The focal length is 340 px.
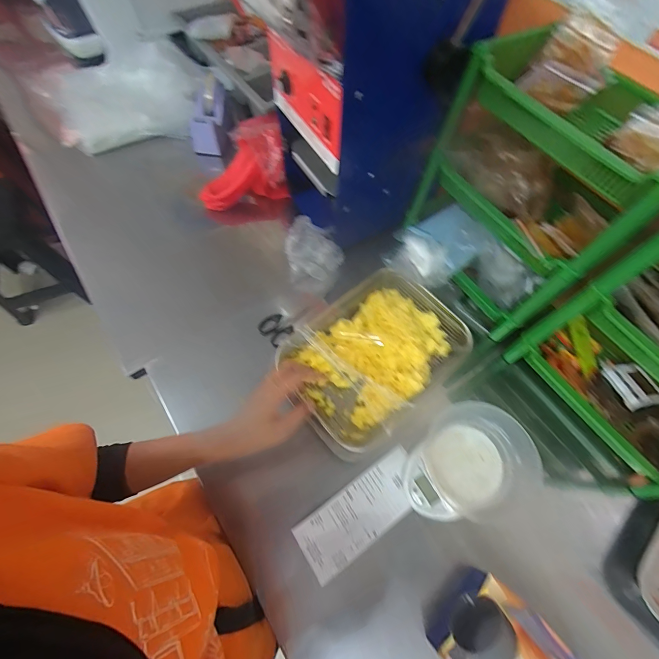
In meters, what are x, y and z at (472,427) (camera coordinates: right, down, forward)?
(0.221, 0.152, 0.531)

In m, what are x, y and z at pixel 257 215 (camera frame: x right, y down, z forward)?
(-0.171, -0.271, 0.819)

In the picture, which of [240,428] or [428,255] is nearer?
[240,428]

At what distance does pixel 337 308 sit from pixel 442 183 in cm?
27.7

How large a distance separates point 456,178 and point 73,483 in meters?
0.618

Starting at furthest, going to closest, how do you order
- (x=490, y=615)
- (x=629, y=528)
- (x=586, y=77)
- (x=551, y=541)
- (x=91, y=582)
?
(x=551, y=541) → (x=629, y=528) → (x=586, y=77) → (x=490, y=615) → (x=91, y=582)

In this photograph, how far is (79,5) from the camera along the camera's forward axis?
0.885 metres

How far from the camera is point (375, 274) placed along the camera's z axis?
0.602 metres

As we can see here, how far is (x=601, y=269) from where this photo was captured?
0.429 m

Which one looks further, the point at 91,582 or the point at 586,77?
the point at 586,77

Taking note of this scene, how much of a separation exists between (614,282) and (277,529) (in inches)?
29.91

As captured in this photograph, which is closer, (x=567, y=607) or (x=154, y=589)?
(x=154, y=589)

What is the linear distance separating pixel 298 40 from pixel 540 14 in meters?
0.488

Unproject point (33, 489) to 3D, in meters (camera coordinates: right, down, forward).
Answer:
(-0.209, 0.113, 0.243)

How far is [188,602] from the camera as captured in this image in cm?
28.2

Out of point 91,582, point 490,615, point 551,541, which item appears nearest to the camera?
point 91,582

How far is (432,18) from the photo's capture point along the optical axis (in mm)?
439

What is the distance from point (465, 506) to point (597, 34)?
67.5 centimetres

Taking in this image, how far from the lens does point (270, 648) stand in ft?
1.545

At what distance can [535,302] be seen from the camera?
1.717ft

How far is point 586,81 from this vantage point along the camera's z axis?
0.452 m

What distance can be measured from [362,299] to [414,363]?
142 mm

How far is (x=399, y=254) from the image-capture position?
0.619m
